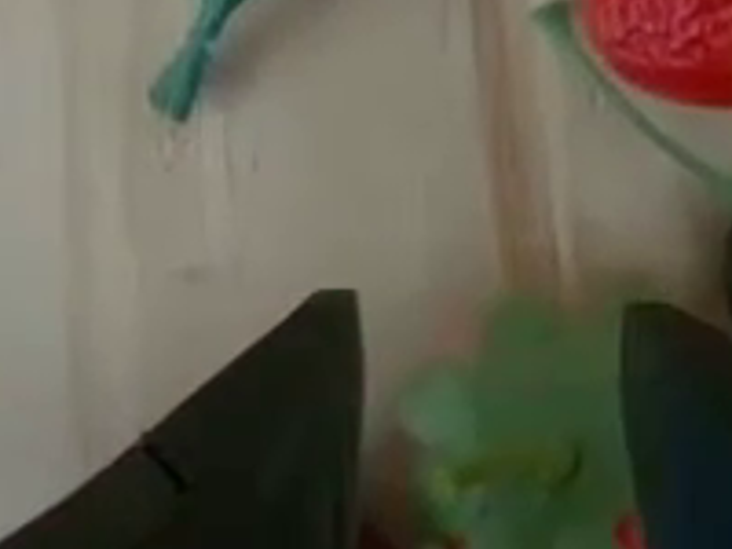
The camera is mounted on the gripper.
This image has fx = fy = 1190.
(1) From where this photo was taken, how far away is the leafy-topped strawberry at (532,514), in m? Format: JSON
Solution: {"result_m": 0.144}
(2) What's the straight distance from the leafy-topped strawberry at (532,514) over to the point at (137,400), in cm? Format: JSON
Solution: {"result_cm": 5.0}
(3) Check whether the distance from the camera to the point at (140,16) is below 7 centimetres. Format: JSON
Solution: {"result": false}
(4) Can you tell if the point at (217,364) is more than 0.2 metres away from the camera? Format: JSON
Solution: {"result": false}
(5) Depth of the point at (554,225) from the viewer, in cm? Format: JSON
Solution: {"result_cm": 13.9}
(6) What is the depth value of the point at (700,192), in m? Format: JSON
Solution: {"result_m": 0.136}
